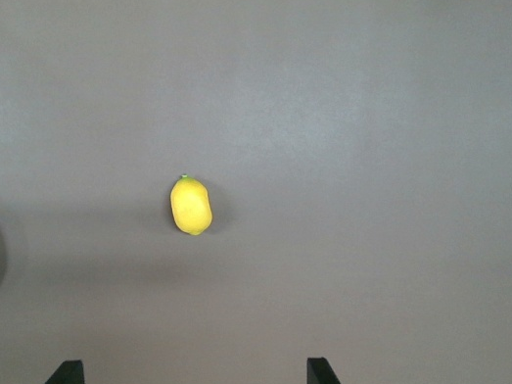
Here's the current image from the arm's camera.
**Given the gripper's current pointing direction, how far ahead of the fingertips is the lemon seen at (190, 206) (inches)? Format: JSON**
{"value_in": 15.8}

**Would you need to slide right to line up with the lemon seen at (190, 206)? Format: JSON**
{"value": false}

